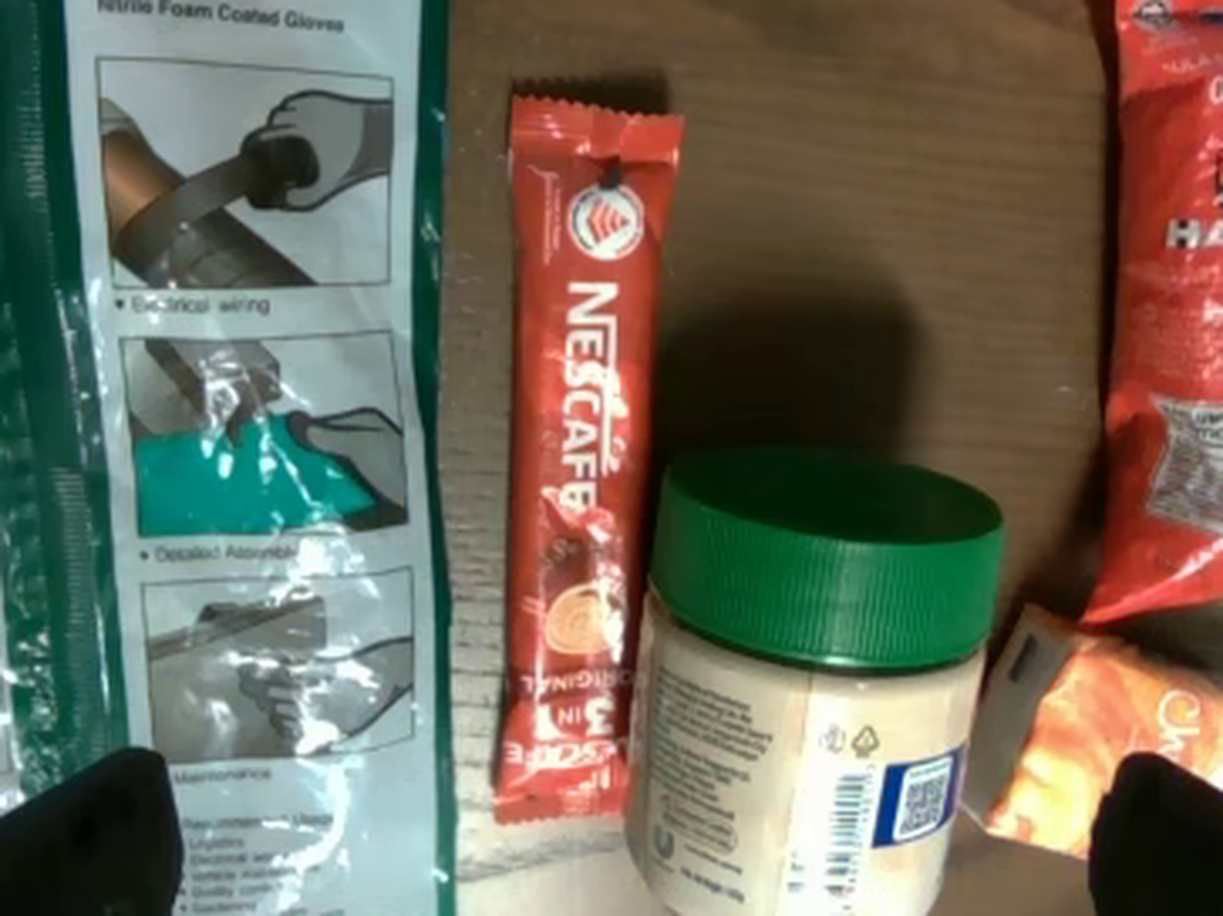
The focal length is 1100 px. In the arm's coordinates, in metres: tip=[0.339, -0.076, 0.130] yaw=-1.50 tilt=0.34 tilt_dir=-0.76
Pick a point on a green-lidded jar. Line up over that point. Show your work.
Green-lidded jar: pixel (827, 564)
Going straight down, the gripper lands at: (454, 437)
Error right in the image ≈ 0.054 m
Error up in the image ≈ -0.010 m
Image right, in the arm's axes = (cos(yaw), sin(yaw)) = (cos(-1.50), sin(-1.50)) = (0.071, -0.997)
Image up, in the arm's axes = (-sin(yaw), cos(yaw)) = (0.997, 0.071)
Move = error right × image right + error up × image up = 0.054 × (0.071, -0.997) + (-0.010) × (0.997, 0.071) = (-0.006, -0.055) m
New position = tip + move = (0.339, -0.076) + (-0.006, -0.055) = (0.333, -0.131) m
Distance to move = √((-0.006)² + (-0.055)²) = 0.055 m
Already lined up (within 0.02 m)? 0.055 ≥ 0.02, so no
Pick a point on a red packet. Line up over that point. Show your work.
Red packet: pixel (594, 156)
Going straight down, the gripper lands at: (454, 437)
Error right in the image ≈ 0.027 m
Error up in the image ≈ 0.056 m
Image right, in the arm's axes = (cos(yaw), sin(yaw)) = (cos(-1.50), sin(-1.50)) = (0.071, -0.997)
Image up, in the arm's axes = (-sin(yaw), cos(yaw)) = (0.997, 0.071)
Move = error right × image right + error up × image up = 0.027 × (0.071, -0.997) + 0.056 × (0.997, 0.071) = (0.058, -0.023) m
New position = tip + move = (0.339, -0.076) + (0.058, -0.023) = (0.397, -0.099) m
Distance to move = √(0.058² + (-0.023)²) = 0.062 m
Already lined up (within 0.02 m)? 0.062 ≥ 0.02, so no
